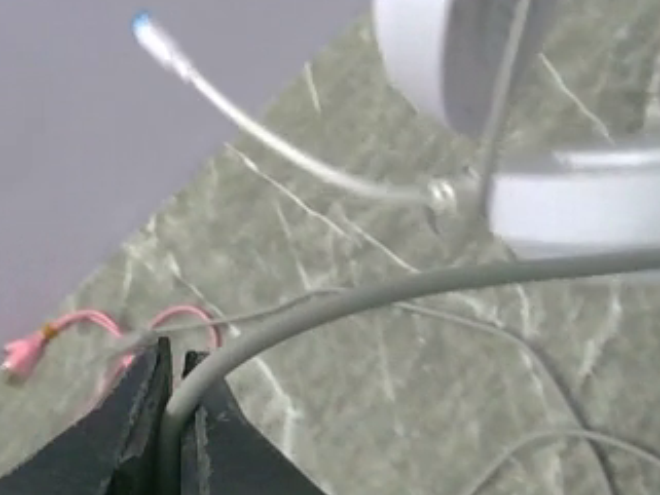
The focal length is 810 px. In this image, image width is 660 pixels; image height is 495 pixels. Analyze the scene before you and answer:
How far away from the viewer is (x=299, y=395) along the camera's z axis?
0.495 metres

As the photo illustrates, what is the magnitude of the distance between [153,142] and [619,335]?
15.49 inches

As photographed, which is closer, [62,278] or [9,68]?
[9,68]

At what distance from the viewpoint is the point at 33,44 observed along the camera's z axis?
1.846 feet

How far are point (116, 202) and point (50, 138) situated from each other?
0.083m

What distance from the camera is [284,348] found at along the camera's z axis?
0.522 metres

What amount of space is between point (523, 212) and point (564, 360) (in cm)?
21.0

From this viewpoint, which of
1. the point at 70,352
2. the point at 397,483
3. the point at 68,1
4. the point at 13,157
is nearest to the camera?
the point at 397,483

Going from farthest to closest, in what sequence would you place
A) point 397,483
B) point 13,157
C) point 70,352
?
point 70,352, point 13,157, point 397,483

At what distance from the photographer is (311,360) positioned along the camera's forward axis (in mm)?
505

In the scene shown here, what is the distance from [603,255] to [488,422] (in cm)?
22.4

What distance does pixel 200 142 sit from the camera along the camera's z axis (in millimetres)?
669

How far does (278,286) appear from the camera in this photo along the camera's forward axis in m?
0.553

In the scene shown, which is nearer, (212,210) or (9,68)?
(9,68)

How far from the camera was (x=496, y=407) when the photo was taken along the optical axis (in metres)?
0.424

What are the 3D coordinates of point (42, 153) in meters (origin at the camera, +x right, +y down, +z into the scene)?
(-0.226, -0.075, 0.612)

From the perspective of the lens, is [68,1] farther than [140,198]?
No

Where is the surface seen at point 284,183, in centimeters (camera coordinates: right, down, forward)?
(-3.5, -4.7, 60.5)

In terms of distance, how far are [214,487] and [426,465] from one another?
36.2 cm

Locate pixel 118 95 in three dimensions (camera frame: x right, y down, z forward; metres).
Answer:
(-0.165, -0.119, 0.614)

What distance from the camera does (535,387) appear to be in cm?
41.8

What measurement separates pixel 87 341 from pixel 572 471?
400 mm

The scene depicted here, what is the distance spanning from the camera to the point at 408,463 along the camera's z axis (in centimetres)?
43.3
